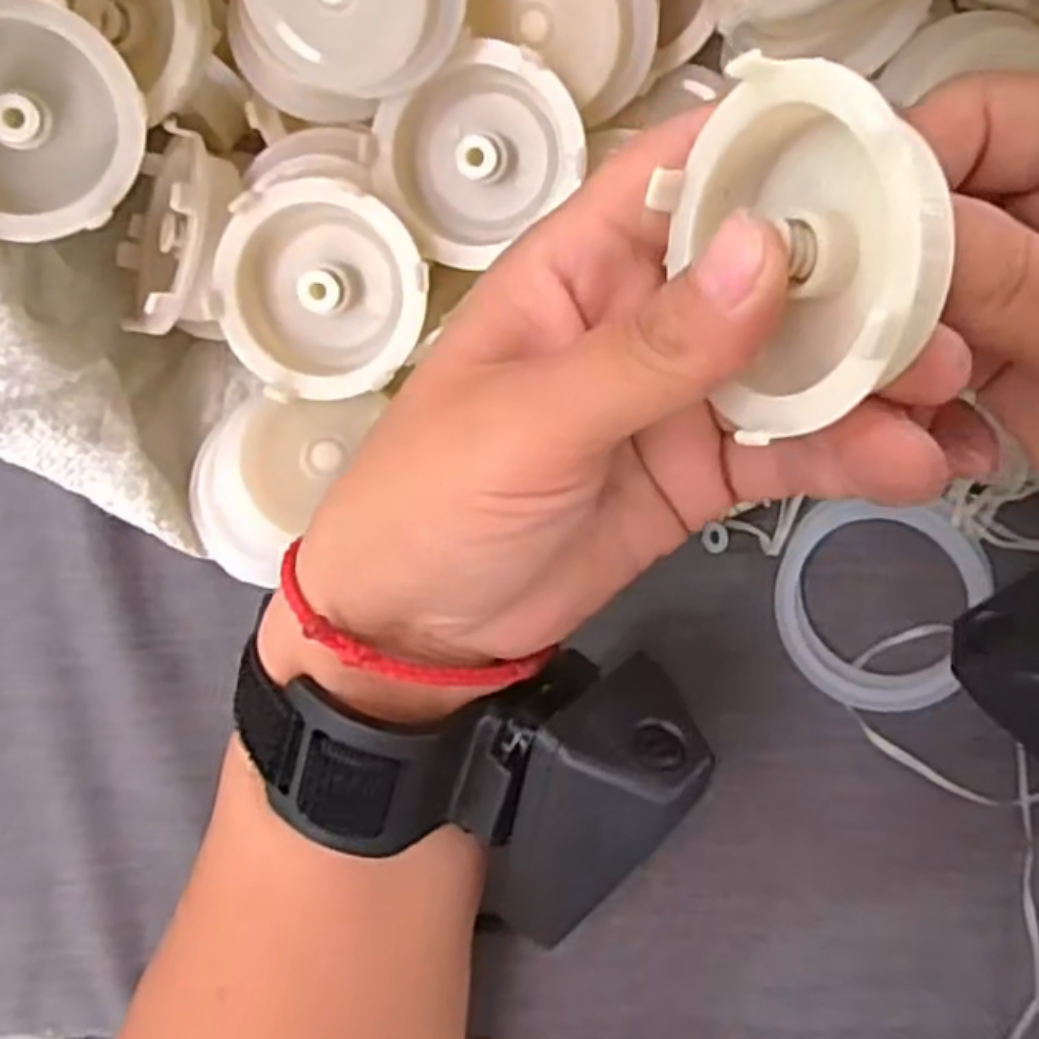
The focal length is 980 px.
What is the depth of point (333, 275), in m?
0.254
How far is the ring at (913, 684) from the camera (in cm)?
27.5
